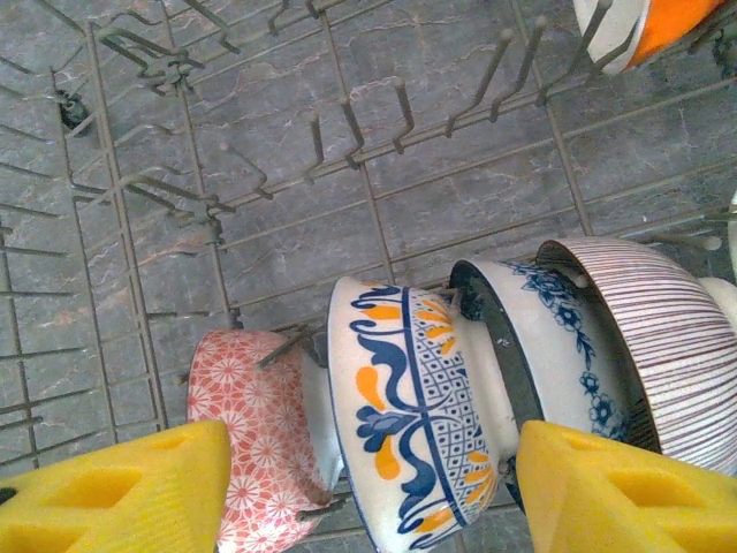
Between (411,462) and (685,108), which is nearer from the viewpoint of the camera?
(411,462)

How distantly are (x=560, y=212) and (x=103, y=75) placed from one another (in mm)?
377

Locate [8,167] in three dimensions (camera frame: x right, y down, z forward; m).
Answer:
(-0.315, -0.091, 0.385)

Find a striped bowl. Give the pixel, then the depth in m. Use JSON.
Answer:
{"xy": [668, 334], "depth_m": 0.134}

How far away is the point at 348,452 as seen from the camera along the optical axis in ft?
0.43

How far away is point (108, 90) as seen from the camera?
37.1 centimetres

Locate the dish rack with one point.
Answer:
(115,229)

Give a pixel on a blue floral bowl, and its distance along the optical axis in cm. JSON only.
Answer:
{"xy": [541, 334], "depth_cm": 15.2}

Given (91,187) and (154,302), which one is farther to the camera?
(91,187)

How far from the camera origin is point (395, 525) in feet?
0.45

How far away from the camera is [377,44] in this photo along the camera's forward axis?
312mm

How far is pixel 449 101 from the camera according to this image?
0.969ft

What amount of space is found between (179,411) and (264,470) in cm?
18.0

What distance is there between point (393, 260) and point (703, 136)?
194mm

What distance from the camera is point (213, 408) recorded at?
0.18 meters

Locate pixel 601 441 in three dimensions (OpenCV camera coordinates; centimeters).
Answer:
(4.1, 3.0, 8.0)

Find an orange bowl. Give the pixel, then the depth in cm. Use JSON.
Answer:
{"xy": [656, 23], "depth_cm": 16.6}

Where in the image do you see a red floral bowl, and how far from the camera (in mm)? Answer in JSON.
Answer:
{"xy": [248, 426], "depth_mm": 183}

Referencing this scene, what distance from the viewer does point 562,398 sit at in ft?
0.47

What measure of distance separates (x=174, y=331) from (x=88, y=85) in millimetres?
226

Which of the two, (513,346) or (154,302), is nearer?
(513,346)

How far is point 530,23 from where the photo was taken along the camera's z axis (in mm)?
286
